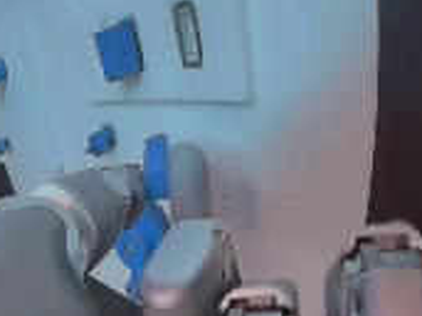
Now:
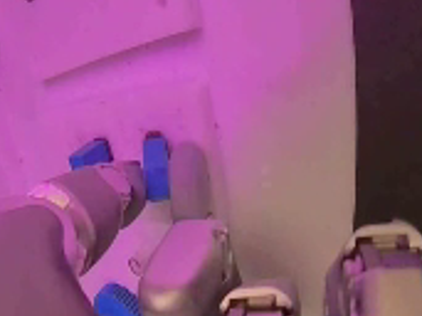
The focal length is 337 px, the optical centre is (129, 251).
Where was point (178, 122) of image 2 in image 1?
out of view
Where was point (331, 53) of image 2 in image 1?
out of view
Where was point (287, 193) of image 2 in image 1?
[316, 60]
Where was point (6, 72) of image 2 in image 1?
out of view
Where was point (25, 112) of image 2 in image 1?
[46, 13]
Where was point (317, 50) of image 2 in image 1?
out of view
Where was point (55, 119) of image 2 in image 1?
[78, 10]
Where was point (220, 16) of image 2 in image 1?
out of view
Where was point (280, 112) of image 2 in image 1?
out of view
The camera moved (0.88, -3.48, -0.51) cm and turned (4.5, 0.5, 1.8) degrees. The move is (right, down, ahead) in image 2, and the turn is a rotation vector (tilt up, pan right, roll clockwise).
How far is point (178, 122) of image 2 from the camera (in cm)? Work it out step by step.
Match in image 1: out of view, so can't triangulate
Estimated depth ≈ 13.3 cm
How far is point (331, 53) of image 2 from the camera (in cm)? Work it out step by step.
Match in image 1: out of view, so can't triangulate
Estimated depth ≈ 8.7 cm
